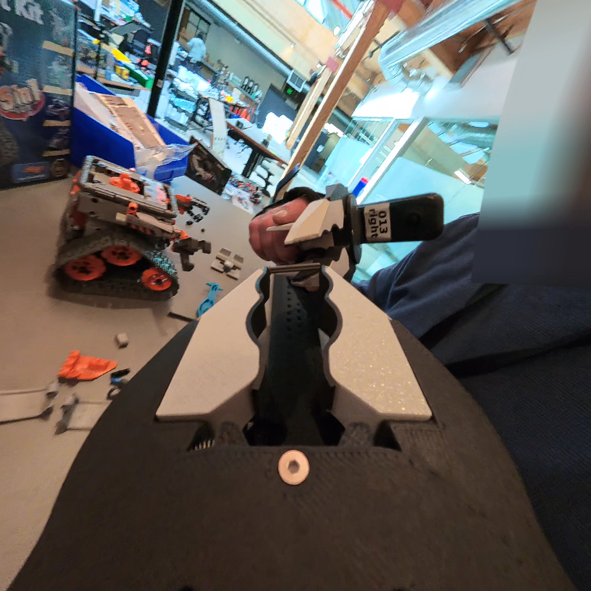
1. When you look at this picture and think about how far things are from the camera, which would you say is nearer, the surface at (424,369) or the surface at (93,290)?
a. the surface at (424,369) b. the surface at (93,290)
a. the surface at (424,369)
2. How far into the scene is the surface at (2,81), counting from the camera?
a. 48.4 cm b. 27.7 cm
b. 27.7 cm
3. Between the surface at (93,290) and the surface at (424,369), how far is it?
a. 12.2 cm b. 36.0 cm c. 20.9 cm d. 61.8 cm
b. 36.0 cm
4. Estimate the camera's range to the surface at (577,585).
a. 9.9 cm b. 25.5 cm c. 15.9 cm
c. 15.9 cm
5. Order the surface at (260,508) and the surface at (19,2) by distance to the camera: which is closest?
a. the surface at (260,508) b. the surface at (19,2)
a. the surface at (260,508)
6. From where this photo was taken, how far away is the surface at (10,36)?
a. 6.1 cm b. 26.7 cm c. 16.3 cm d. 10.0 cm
b. 26.7 cm
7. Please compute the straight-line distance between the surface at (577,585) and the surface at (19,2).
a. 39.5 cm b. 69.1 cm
b. 69.1 cm
